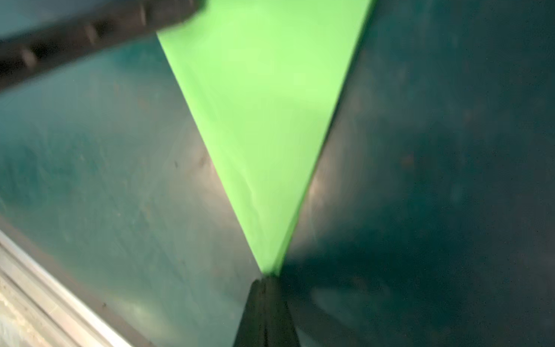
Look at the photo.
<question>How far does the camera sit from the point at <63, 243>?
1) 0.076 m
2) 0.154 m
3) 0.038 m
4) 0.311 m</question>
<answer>2</answer>
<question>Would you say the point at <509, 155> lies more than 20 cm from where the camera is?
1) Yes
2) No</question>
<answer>2</answer>
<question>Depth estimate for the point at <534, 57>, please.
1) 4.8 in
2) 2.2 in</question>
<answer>2</answer>
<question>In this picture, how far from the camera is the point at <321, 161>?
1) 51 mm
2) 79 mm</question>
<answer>2</answer>
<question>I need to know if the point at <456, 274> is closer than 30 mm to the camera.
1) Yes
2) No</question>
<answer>2</answer>
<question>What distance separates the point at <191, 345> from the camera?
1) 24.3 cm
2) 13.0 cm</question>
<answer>2</answer>
